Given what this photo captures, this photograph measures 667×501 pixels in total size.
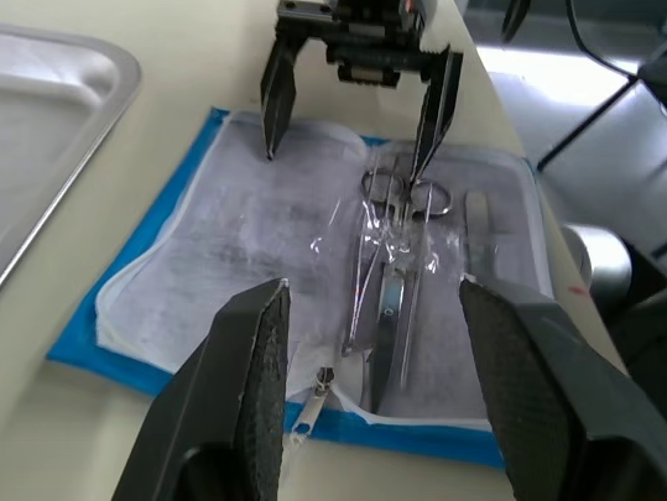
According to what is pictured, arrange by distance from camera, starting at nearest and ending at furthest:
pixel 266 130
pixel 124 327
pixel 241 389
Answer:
pixel 241 389 → pixel 124 327 → pixel 266 130

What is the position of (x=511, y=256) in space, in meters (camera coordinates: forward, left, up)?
(0.219, -0.080, -0.003)

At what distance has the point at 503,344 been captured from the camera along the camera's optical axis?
0.258ft

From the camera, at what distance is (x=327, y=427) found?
16.2 centimetres

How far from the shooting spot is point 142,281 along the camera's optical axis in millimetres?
194

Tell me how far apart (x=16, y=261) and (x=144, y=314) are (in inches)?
2.52

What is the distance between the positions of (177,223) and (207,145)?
5.8 centimetres

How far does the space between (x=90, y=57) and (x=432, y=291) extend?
23.8 cm

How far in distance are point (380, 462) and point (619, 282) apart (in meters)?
0.29

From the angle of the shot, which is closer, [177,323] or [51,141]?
[177,323]

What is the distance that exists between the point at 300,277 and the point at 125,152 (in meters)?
0.12

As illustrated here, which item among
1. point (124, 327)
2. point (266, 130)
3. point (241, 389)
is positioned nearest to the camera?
point (241, 389)

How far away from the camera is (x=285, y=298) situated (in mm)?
96

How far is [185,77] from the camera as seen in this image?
30.1 cm

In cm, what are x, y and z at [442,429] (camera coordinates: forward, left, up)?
(16.3, -3.6, -6.0)

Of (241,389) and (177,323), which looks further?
(177,323)

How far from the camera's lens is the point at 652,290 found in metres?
0.36

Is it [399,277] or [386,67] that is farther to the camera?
[386,67]

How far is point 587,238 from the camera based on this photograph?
38.1cm

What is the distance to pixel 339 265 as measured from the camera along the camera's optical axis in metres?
0.21

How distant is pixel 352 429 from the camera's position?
0.16 metres

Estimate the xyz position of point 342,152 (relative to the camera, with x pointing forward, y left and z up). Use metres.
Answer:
(0.259, -0.005, 0.052)
